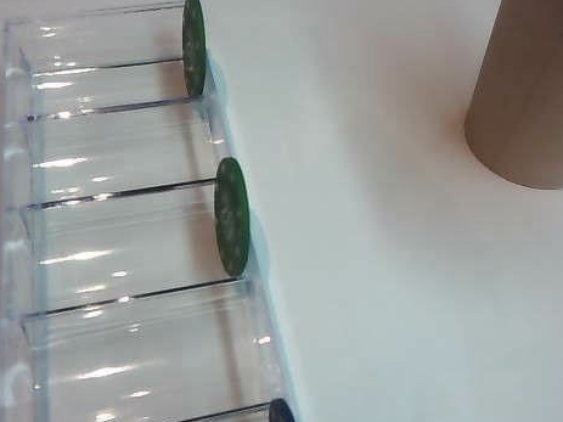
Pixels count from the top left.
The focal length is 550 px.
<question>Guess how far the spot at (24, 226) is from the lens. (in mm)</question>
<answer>roughly 195 mm</answer>
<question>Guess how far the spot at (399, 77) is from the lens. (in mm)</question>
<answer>roughly 250 mm</answer>
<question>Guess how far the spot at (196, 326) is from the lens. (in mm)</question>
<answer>roughly 178 mm</answer>
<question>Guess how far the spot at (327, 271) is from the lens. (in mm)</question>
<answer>roughly 193 mm</answer>
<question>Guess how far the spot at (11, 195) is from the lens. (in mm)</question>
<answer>roughly 203 mm</answer>
